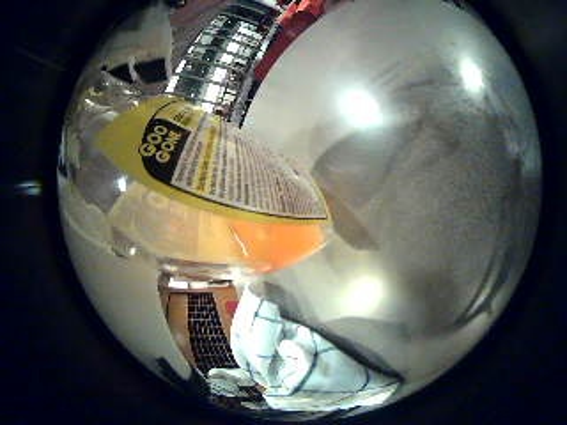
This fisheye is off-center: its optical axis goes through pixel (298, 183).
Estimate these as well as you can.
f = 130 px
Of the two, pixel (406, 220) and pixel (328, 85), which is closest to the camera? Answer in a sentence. Pixel (406, 220) is closest.
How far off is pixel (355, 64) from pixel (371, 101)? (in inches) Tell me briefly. Roughly 2.3 inches in a straight line.
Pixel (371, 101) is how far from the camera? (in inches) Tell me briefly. Maybe 3.7 inches.
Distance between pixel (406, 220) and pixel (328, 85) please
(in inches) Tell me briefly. Estimated: 6.2 inches.
